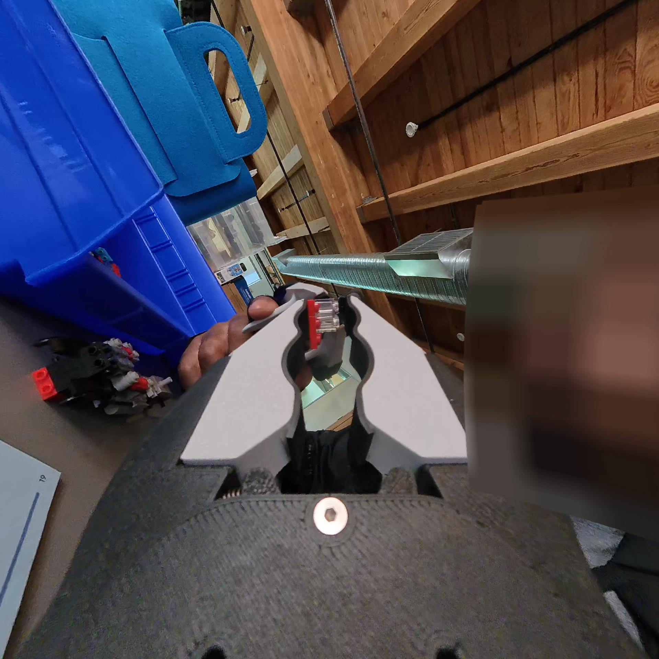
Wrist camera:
[request] Estimate how far from the lens the surface at (62, 381) is. Use inches. Format: JSON
[reply] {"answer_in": 5.5}
[request] Estimate how far from the lens the surface at (388, 52) is. Use inches. Format: JSON
[reply] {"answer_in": 93.4}
[request] Estimate how far from the lens the surface at (528, 73) is. Use inches. Format: JSON
[reply] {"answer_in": 75.6}
[request] Estimate how far from the lens the partly built dark lego model at (96, 374) is. Use inches. Format: JSON
[reply] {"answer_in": 5.8}
[request] Estimate how far from the lens the red brick at (44, 383) is. Use inches. Format: JSON
[reply] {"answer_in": 5.5}
[request] Estimate how far from the lens the surface at (313, 38) is. Use inches. Format: JSON
[reply] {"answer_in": 130.4}
[request] What's the distance from my viewpoint to the surface at (431, 626), in inches? Format: JSON
[reply] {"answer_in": 1.5}
